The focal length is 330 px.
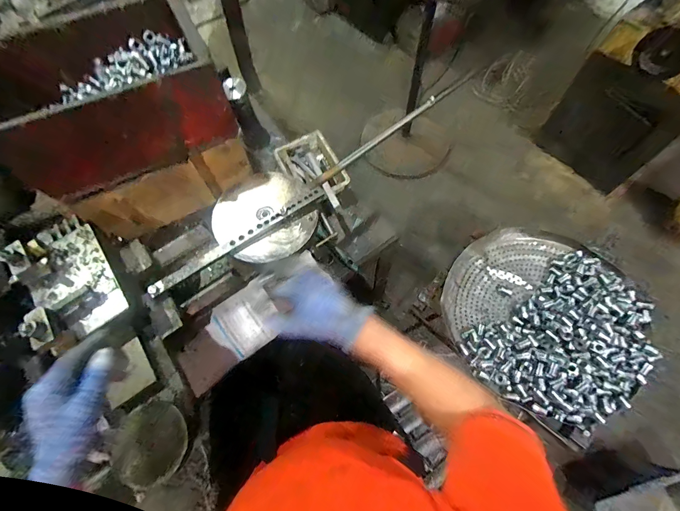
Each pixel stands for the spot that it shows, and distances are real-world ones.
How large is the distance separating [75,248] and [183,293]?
0.177m

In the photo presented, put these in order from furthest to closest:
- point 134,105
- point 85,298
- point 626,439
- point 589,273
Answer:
point 626,439, point 589,273, point 134,105, point 85,298

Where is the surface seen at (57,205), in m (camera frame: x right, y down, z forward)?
(-0.614, -0.108, 0.711)

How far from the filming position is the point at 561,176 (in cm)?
162.7

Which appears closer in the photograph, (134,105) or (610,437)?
(134,105)

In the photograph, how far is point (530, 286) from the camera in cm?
73.0

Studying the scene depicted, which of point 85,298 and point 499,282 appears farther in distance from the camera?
point 499,282

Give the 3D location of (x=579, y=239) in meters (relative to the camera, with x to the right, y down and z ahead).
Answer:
(1.134, -0.078, 1.553)

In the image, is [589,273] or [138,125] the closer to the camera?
[138,125]

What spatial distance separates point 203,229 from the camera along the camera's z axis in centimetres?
62.0

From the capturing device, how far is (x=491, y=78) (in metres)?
1.860

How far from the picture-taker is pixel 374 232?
2.405 ft

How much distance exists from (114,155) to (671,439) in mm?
2030

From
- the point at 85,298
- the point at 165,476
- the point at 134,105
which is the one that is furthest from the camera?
the point at 134,105

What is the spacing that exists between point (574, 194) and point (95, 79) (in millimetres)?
1897

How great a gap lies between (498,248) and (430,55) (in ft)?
5.142

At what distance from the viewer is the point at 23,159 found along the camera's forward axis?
0.635m

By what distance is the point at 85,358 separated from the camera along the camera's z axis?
0.361m

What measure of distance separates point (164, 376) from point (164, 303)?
0.116m

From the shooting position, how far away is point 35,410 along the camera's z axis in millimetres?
325

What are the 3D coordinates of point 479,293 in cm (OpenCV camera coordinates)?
(31.1, 8.6, 73.2)

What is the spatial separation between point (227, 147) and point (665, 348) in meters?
1.684

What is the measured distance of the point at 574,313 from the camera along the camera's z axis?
635mm
